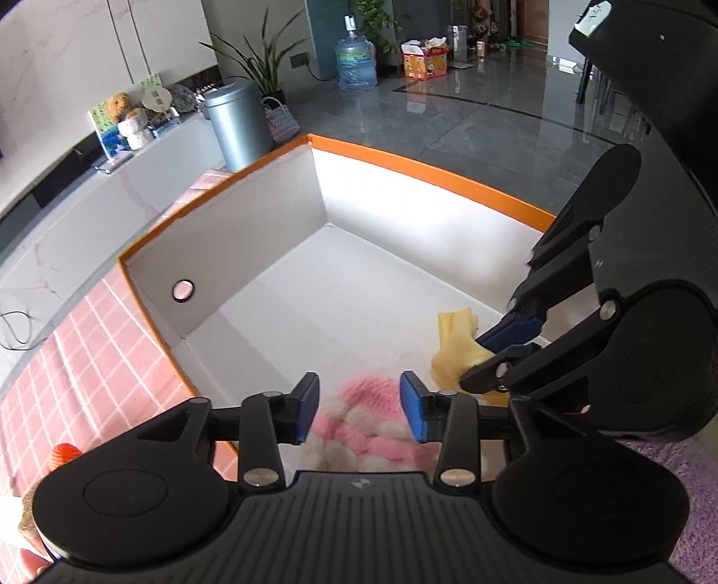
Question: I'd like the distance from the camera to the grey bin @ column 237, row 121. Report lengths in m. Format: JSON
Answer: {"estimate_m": 1.197}

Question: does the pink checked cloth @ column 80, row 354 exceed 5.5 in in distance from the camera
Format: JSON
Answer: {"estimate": true}

